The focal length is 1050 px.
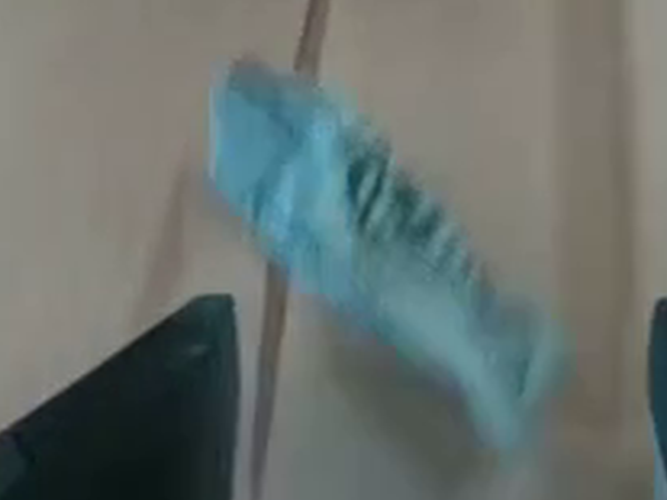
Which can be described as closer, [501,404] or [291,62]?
[501,404]

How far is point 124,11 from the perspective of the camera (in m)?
0.14

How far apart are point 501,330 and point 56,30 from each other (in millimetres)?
67

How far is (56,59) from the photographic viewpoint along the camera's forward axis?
0.13 m

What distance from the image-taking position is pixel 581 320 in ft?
0.41

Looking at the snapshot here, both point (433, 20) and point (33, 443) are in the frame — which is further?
point (433, 20)

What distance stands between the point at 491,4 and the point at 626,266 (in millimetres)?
41

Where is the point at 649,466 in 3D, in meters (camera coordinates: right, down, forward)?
(0.036, 0.024, 0.120)

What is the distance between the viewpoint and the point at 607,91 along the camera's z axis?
14.0 cm

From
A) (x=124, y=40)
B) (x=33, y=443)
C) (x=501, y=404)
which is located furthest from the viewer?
(x=124, y=40)

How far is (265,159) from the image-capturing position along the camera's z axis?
12.6 centimetres

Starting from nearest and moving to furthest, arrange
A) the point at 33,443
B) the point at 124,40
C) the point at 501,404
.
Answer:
the point at 33,443 → the point at 501,404 → the point at 124,40

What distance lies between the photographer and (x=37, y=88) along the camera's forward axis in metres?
0.13

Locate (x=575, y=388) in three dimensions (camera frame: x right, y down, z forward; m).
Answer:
(0.028, 0.016, 0.122)

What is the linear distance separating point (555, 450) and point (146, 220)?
0.05m

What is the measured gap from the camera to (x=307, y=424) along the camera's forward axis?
4.58 inches

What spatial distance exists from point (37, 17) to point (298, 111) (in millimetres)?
36

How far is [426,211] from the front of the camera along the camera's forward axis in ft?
0.41

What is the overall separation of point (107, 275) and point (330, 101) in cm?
3.6

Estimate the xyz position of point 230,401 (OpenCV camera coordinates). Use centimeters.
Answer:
(-1.0, 1.4, 10.1)

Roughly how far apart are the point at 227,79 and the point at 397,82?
2.2cm

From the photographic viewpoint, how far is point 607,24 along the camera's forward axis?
0.476ft

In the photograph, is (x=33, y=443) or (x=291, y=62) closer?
(x=33, y=443)
